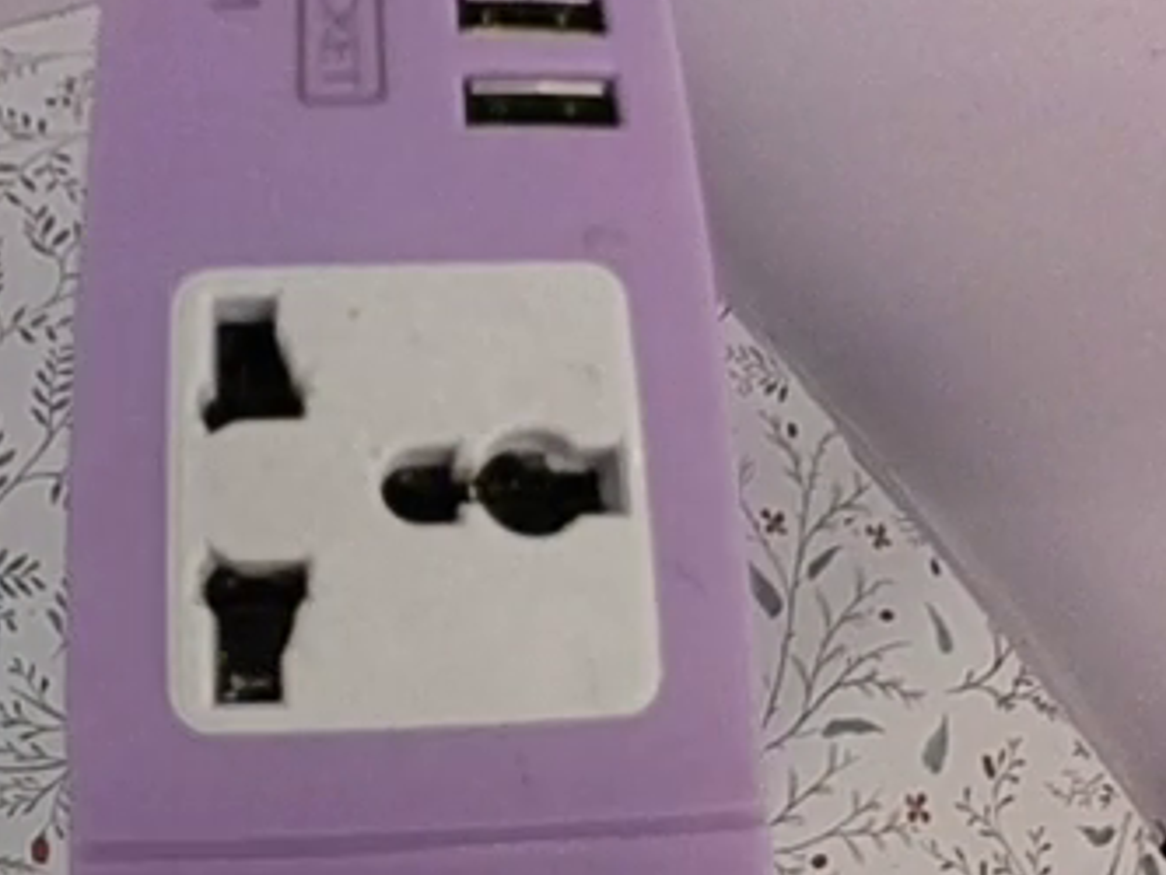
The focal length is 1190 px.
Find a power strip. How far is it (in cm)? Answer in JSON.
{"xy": [425, 869], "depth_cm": 7.4}
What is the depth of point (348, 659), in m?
0.077
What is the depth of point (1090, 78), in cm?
44.4
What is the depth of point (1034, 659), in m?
0.541
